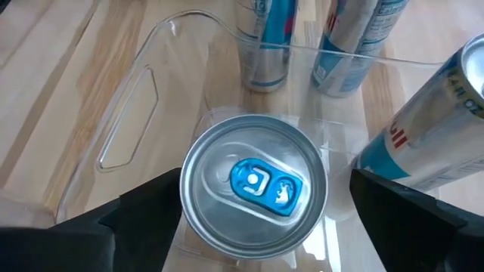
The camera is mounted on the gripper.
For the fingertips to be even with the silver-blue soda can located at (361,19), the arm must advance 103 mm.
The planar move that aligns the end effector with the silver-blue soda can located at (361,19) is 75 mm right and 74 mm up.
